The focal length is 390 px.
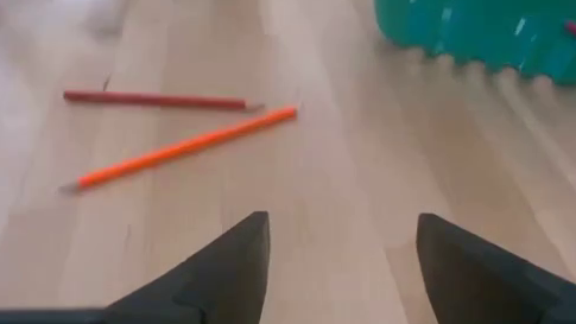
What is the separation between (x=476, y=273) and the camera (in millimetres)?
76

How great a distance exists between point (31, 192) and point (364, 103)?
0.248 meters

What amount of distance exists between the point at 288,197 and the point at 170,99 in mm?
140

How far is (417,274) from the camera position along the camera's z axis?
0.682ft

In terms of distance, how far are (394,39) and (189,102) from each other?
182 millimetres

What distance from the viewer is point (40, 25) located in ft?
1.433

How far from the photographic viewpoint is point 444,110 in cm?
28.5

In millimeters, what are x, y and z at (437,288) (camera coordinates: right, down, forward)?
(38, 32, 96)

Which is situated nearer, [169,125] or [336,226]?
[336,226]

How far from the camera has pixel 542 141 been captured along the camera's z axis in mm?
255

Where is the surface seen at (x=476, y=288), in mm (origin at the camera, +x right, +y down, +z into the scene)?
(39, 26, 76)

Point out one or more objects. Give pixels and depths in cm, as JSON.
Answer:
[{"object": "pencils", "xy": [177, 148], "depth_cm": 28.6}]

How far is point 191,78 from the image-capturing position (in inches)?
13.56

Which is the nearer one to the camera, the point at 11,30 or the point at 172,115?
the point at 172,115

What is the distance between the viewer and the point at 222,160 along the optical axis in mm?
279

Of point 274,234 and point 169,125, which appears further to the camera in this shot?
point 169,125

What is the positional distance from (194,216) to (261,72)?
0.482 ft

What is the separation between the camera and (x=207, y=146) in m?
0.290
